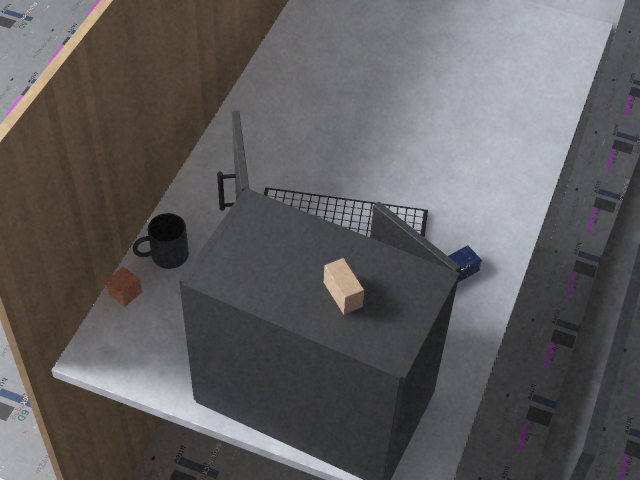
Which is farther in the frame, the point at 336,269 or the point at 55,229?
the point at 55,229

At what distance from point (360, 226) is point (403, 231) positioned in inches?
18.63

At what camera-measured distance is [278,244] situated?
1.864 meters

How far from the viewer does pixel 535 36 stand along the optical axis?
9.118ft

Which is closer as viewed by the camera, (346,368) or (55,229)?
(346,368)

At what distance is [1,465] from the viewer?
303.0 cm

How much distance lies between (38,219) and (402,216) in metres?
0.780

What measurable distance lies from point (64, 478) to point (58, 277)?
1.987ft

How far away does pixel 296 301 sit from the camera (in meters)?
1.794

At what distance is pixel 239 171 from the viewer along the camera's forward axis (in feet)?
6.440

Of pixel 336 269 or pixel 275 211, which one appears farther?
pixel 275 211

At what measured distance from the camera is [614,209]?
3.654m

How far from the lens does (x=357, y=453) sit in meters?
1.958

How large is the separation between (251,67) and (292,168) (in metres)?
0.340

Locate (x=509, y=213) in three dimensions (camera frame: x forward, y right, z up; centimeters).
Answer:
(242.2, 41.3, 5.8)

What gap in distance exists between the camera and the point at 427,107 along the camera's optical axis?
2615mm

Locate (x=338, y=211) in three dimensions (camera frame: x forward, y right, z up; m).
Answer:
(2.390, 0.040, 0.061)
